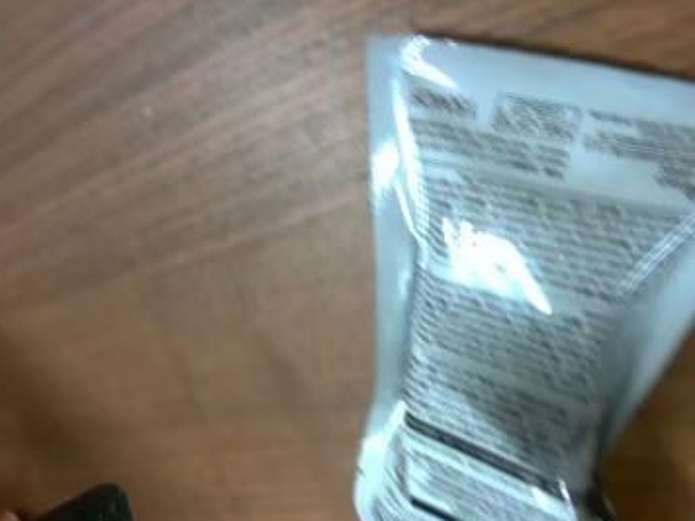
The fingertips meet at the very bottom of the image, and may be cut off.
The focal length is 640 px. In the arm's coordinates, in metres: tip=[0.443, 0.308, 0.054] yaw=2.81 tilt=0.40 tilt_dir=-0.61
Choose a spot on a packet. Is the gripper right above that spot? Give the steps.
Packet: at (543, 306)
Spot straight below the gripper: (514, 392)
Gap right in the picture ~ 0.004 m
Gap up in the picture ~ 0.019 m
Picture right, in the arm's axes = (cos(yaw), sin(yaw)) = (cos(2.81), sin(2.81)) = (-0.946, 0.326)
Picture up, in the arm's axes = (-sin(yaw), cos(yaw)) = (-0.326, -0.946)
Move = gap right * picture right + gap up * picture up = 0.004 * (-0.946, 0.326) + 0.019 * (-0.326, -0.946) = (-0.010, -0.017) m
Goal = tip + move = (0.443, 0.308) + (-0.010, -0.017) = (0.433, 0.291) m
Length of the move = sqrt((-0.010)**2 + (-0.017)**2) = 0.01972 m
Lined up (within 0.02 m)? 0.01972 < 0.02, so yes
